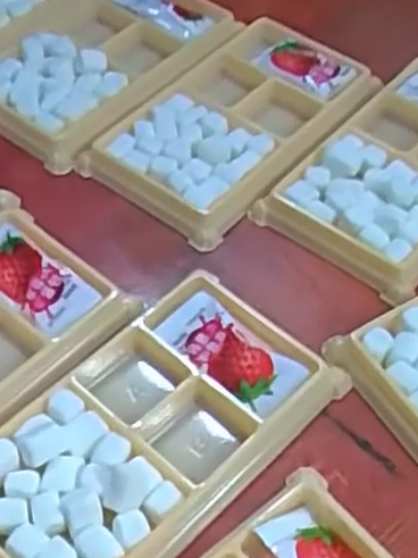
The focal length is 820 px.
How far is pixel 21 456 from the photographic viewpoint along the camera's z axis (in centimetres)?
27.4

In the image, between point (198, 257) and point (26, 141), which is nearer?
point (198, 257)

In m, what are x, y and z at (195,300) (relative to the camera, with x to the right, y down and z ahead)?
(-0.005, 0.009, 0.316)

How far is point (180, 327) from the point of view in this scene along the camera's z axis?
312mm

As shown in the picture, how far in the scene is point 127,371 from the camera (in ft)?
1.025

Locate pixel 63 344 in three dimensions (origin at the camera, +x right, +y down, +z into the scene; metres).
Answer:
(-0.054, 0.025, 0.305)

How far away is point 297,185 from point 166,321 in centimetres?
9.0

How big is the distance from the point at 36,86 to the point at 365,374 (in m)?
0.217

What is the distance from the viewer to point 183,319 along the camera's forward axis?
1.028 ft

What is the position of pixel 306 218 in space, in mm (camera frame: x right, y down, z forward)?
(41, -25, 345)

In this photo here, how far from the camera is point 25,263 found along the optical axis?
1.074ft

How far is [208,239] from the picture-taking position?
1.137 ft

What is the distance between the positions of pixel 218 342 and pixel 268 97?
0.490ft

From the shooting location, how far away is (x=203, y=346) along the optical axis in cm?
30.7

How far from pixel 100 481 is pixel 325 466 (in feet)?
0.256

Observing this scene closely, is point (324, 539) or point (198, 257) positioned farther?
point (198, 257)

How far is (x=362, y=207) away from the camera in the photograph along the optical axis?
34.6 centimetres

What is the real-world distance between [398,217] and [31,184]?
6.49 inches

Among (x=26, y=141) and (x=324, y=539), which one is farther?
(x=26, y=141)

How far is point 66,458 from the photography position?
27.6 cm

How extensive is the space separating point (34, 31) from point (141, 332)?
19.9 cm

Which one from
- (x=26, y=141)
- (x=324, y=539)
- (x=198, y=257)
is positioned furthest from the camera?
(x=26, y=141)

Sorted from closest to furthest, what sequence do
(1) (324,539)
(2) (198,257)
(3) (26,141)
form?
(1) (324,539) < (2) (198,257) < (3) (26,141)
